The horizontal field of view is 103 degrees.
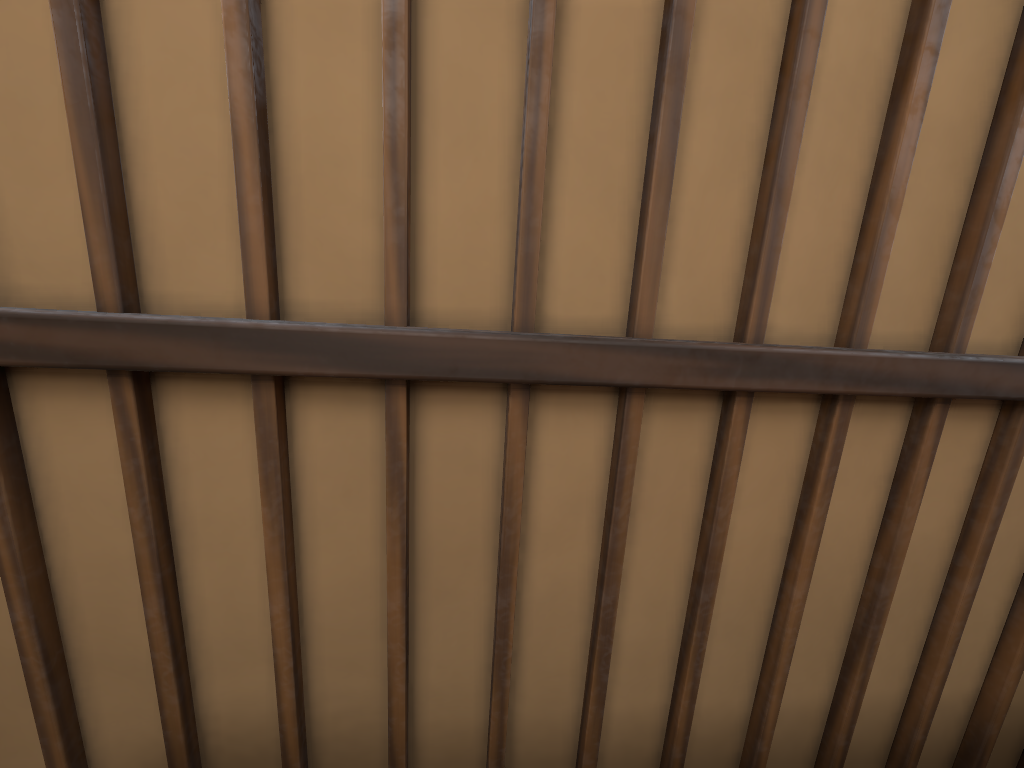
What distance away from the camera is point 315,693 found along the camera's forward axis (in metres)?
0.832

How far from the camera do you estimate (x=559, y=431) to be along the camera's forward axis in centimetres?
76.3

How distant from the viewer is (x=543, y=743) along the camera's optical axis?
0.923m

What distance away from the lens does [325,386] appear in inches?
27.57

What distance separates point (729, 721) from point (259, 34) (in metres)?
1.601

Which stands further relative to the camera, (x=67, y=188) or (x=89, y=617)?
(x=89, y=617)

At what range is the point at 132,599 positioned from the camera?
74.7 cm

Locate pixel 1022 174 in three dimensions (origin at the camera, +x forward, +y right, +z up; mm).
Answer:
(748, 933, 383)

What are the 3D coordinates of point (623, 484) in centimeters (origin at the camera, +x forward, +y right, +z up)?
(75.6, 20.6, -18.6)

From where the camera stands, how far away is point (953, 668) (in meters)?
1.008

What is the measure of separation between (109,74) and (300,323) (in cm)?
42.7

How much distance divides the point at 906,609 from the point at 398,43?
4.964 ft

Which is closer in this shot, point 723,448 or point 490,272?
point 490,272

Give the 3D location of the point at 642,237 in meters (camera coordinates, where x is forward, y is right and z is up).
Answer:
(0.674, 0.215, 0.241)

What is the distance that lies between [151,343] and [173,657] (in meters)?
0.585

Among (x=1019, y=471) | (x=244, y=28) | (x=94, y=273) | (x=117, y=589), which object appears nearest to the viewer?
(x=244, y=28)

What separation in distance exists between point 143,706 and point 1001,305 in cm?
185.1

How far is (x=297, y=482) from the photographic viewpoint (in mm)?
732

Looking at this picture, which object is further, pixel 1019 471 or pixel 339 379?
pixel 1019 471

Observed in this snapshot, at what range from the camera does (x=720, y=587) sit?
880mm

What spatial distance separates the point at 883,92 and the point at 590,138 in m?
0.511

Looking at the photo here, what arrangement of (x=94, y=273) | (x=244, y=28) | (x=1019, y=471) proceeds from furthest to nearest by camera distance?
(x=1019, y=471) > (x=94, y=273) > (x=244, y=28)

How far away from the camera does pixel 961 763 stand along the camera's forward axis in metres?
1.065
